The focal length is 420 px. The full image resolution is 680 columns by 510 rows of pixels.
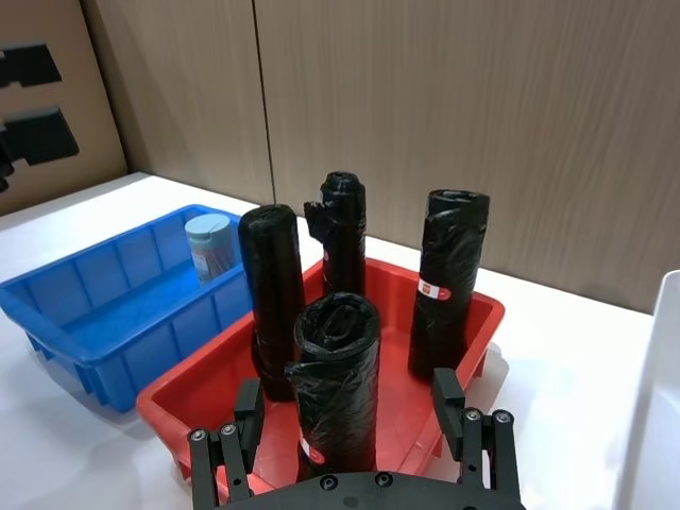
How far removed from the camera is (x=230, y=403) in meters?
0.336

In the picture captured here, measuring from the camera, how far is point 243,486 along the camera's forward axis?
0.385 feet

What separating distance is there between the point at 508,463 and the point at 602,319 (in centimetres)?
39.2

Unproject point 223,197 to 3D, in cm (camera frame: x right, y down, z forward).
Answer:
(-20.5, -10.5, 74.9)

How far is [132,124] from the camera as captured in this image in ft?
2.661

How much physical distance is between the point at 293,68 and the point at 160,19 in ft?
0.862

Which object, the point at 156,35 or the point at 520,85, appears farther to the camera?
the point at 156,35

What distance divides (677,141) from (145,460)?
1.692 feet

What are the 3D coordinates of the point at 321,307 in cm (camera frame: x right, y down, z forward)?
(-0.8, 2.5, 20.1)

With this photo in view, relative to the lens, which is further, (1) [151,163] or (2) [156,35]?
(1) [151,163]

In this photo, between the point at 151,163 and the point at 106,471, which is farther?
the point at 151,163

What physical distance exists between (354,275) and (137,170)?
26.88 inches

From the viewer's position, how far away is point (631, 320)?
0.435m

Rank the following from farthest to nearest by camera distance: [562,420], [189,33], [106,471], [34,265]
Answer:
[189,33], [34,265], [562,420], [106,471]

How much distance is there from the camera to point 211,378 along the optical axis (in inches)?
12.34

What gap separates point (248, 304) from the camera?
0.432 meters

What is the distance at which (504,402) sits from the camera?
35.1 cm

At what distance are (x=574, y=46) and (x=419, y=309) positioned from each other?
0.282m

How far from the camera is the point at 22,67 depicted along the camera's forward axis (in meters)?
0.197

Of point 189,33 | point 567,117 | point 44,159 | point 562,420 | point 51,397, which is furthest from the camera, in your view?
point 189,33

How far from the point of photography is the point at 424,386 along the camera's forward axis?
358mm

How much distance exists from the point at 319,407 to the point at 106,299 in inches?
14.98

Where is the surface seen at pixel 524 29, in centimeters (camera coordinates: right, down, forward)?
(17.7, -21.5, 39.4)
